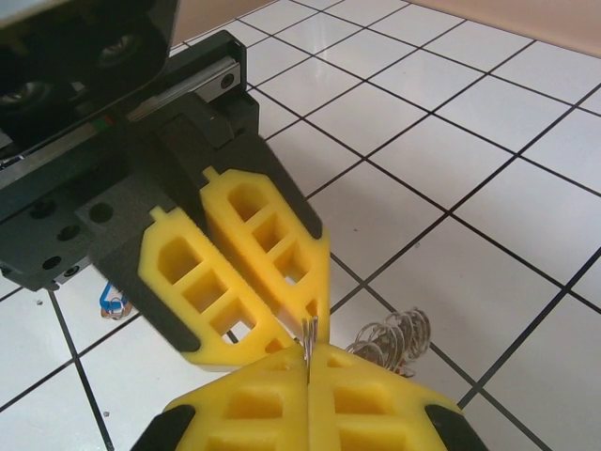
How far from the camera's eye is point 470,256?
0.286m

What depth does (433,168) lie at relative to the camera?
348 mm

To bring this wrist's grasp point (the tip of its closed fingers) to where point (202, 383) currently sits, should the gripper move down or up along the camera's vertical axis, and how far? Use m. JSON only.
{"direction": "down", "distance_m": 0.071}

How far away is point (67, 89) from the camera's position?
0.078 metres

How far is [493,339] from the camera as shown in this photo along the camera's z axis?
0.245m

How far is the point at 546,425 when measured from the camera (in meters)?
0.212

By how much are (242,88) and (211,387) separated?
11.1 centimetres

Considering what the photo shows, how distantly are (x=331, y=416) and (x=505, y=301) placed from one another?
24.5 cm

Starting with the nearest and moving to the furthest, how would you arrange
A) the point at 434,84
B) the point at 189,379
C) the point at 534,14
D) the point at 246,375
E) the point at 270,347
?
1. the point at 246,375
2. the point at 270,347
3. the point at 189,379
4. the point at 434,84
5. the point at 534,14

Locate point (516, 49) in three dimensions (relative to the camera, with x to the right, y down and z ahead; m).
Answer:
(0.266, -0.222, 0.453)

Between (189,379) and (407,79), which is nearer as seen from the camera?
(189,379)

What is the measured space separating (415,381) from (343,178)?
190 mm

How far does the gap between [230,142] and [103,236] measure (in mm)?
45

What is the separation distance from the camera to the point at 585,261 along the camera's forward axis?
270 millimetres

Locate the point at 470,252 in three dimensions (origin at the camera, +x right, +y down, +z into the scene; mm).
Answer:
(132, 18, 288)

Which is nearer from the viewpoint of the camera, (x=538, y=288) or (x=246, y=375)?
(x=246, y=375)

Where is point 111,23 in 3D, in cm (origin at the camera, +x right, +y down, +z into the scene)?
(-3.4, -3.7, 6.7)

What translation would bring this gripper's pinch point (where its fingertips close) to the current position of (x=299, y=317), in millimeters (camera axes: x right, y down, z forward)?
(-2, -8, 18)

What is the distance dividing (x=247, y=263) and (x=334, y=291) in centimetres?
18.0

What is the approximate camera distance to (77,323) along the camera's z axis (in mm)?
294

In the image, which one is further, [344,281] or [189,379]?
[344,281]

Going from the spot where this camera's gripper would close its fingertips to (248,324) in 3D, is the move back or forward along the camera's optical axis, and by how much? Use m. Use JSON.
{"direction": "forward", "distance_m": 0.022}

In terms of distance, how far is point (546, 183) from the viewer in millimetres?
320

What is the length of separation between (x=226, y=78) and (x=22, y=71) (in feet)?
0.249

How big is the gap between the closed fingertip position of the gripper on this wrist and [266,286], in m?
0.029

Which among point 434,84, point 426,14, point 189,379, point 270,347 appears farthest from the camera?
point 426,14

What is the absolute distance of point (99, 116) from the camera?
4.11 inches
